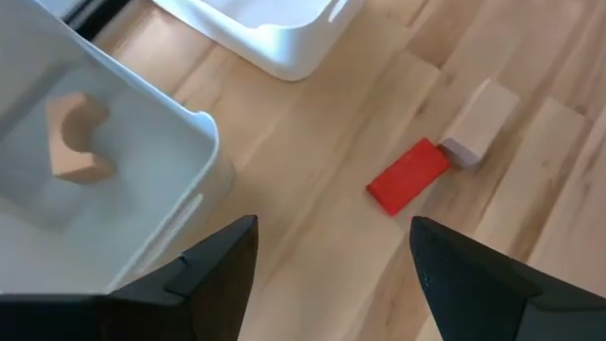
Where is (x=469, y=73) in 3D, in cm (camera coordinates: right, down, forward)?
(14.7, -8.5, 28.8)

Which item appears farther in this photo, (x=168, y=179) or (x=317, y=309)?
(x=168, y=179)

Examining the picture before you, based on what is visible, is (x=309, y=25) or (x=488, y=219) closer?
(x=309, y=25)

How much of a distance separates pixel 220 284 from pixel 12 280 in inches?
10.48

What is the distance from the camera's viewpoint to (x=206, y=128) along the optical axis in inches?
9.02

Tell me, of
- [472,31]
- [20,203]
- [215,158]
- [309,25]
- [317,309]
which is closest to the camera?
[215,158]

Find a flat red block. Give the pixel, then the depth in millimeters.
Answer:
[408,176], 250 millimeters

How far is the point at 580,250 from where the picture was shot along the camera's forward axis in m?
0.25

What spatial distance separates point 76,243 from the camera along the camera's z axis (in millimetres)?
254

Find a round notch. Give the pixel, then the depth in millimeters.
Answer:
[75, 141], 259 millimeters

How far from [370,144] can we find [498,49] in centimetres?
15.1

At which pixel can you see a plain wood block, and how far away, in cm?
(479, 121), 24.3 cm

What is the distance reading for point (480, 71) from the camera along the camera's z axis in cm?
28.8

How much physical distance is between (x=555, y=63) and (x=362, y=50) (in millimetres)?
173

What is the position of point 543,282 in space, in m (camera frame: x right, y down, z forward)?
(0.048, 0.022, 0.064)

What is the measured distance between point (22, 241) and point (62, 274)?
0.04 meters

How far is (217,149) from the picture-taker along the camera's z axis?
0.19m

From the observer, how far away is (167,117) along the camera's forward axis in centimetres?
27.6

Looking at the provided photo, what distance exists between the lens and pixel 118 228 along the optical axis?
10.12 inches

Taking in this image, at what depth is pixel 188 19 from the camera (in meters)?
0.29
